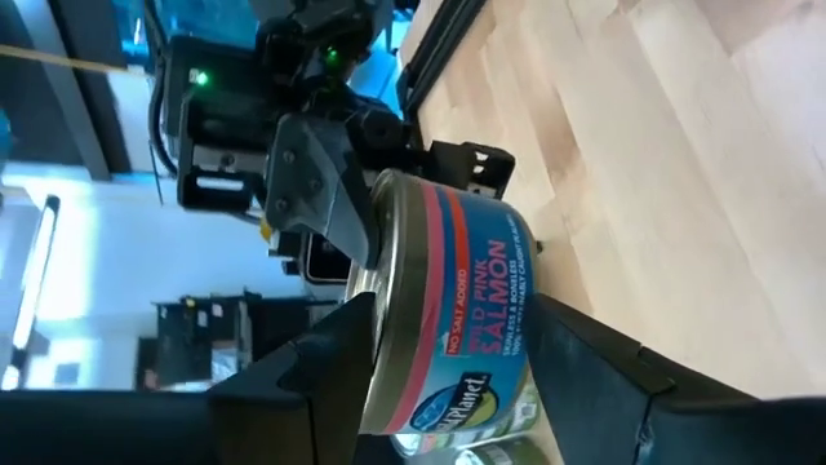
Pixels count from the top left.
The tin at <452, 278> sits 23 millimetres from the gripper's fingertips.
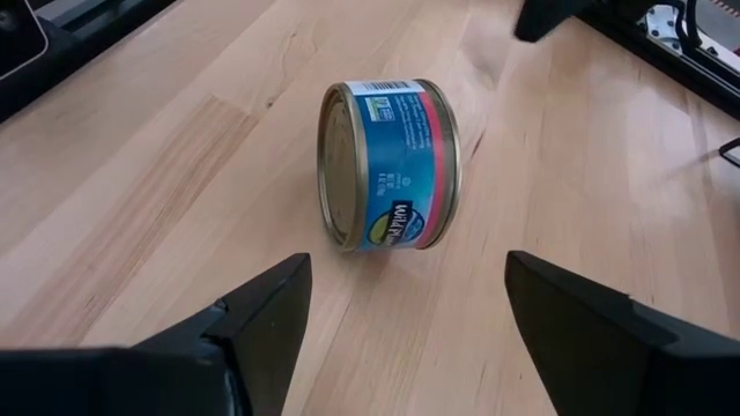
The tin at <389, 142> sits 56 millimetres from the gripper's fingertips.
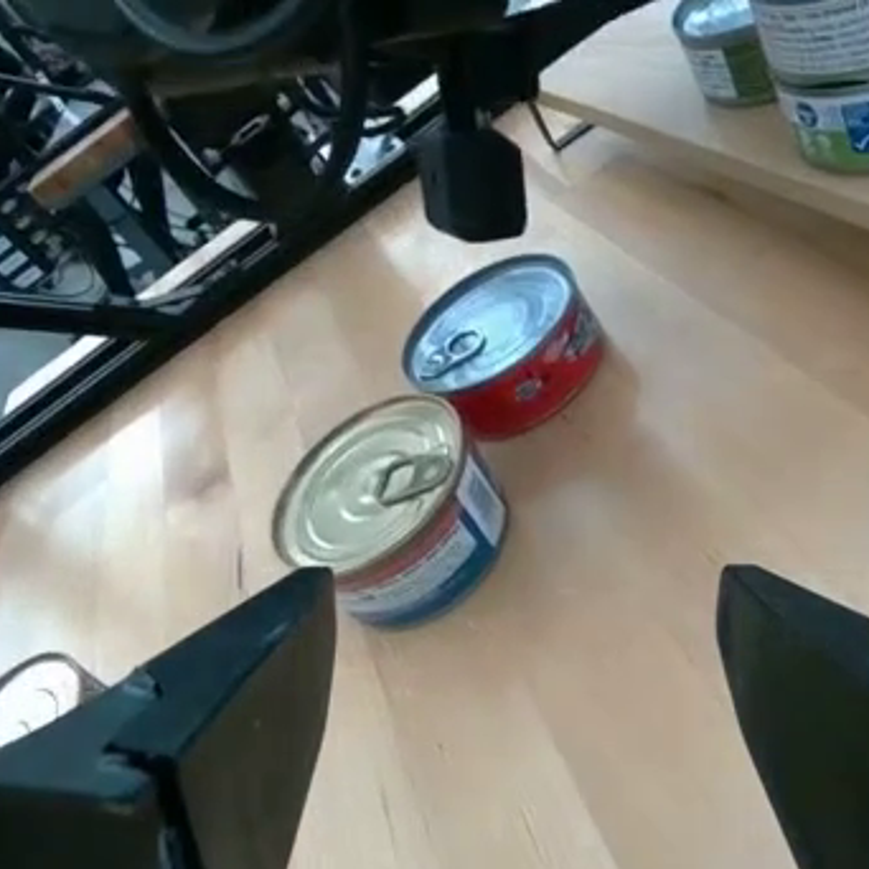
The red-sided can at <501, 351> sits 238 millimetres from the gripper's fingertips.
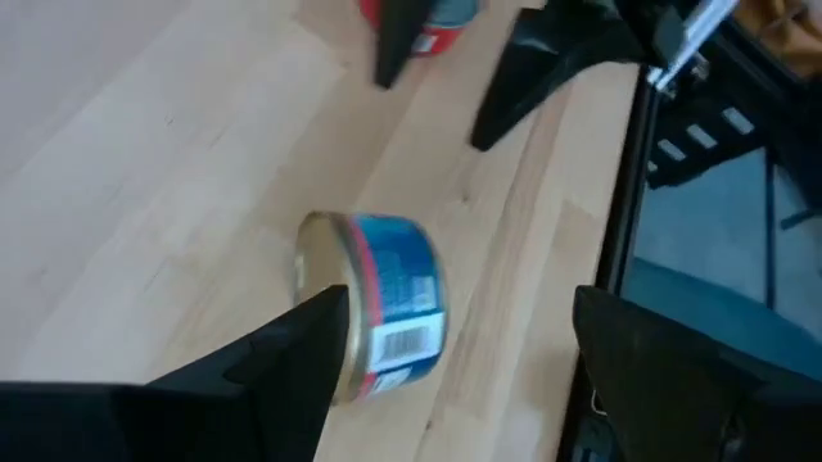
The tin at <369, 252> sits 55 millimetres from the gripper's fingertips.
